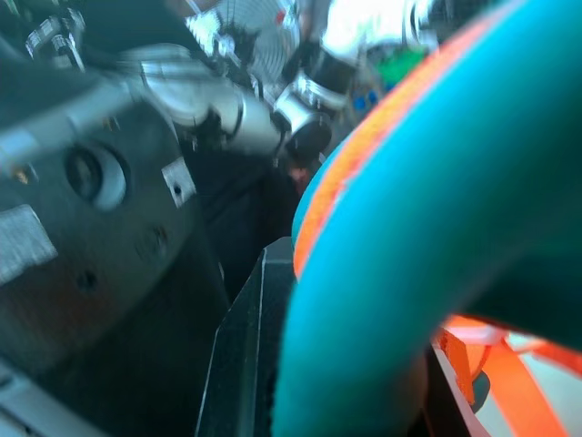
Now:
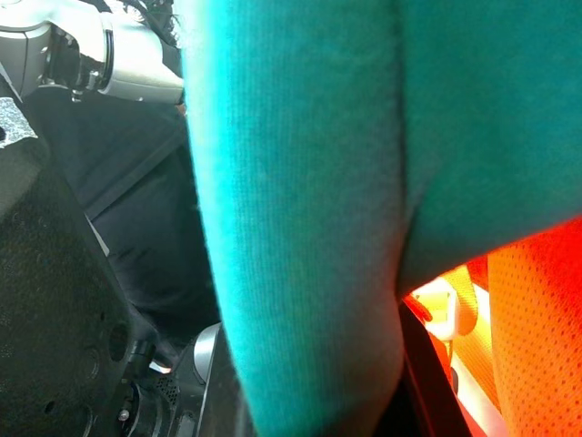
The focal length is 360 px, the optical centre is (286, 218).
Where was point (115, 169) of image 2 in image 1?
[209, 193]
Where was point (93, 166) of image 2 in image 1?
hidden
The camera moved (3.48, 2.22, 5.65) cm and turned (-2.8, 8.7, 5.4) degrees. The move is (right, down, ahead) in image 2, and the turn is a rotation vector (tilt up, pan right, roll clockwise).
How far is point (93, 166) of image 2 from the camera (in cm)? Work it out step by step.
Match in image 1: hidden, so can't triangulate
Depth ≈ 62.5 cm
